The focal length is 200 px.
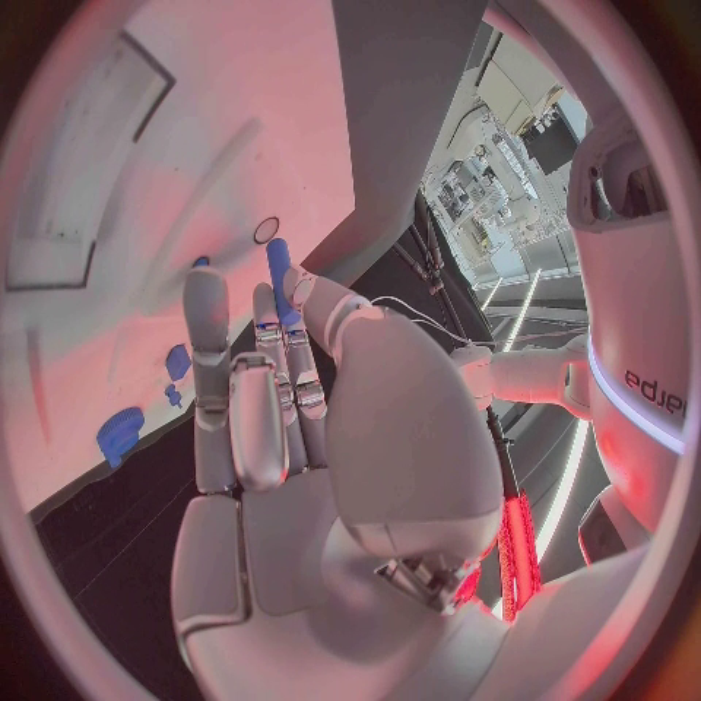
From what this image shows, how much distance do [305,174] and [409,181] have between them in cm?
22.5

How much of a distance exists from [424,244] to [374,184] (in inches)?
20.94

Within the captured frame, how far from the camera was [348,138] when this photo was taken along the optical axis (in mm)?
113

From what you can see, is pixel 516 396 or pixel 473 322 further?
pixel 473 322

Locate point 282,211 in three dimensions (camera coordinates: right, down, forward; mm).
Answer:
(-45, -83, 130)

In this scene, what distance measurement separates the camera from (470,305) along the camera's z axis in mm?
1323

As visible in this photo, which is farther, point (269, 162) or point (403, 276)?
point (403, 276)

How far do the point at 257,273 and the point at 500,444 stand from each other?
28.99 inches

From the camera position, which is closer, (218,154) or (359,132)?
(218,154)

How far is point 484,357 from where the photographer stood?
1.212 feet

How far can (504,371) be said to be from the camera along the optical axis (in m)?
0.337

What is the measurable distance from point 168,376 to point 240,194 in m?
0.170

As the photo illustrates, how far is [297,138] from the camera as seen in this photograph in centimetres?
8.7

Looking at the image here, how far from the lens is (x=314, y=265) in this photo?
27.2 cm

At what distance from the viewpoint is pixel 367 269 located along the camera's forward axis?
0.615 metres

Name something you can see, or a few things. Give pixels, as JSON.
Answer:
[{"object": "small blue cylindrical peg", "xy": [279, 269]}]

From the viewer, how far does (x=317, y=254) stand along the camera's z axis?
0.251 metres

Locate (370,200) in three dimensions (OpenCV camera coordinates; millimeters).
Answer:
(35, -155, 228)
